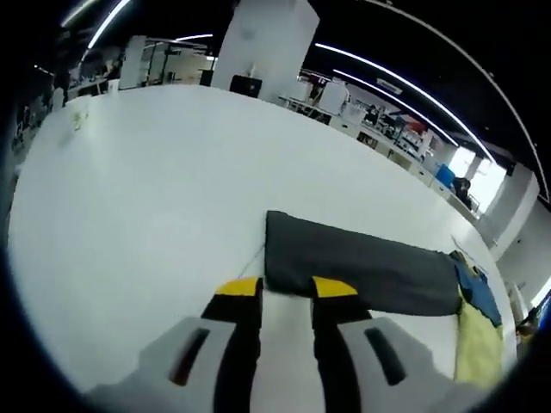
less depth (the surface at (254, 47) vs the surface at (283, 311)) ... surface at (283, 311)
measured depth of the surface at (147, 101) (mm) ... 441
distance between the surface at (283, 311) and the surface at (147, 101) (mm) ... 742
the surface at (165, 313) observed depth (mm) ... 81
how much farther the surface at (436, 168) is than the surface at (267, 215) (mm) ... 1716
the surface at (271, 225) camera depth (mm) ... 175
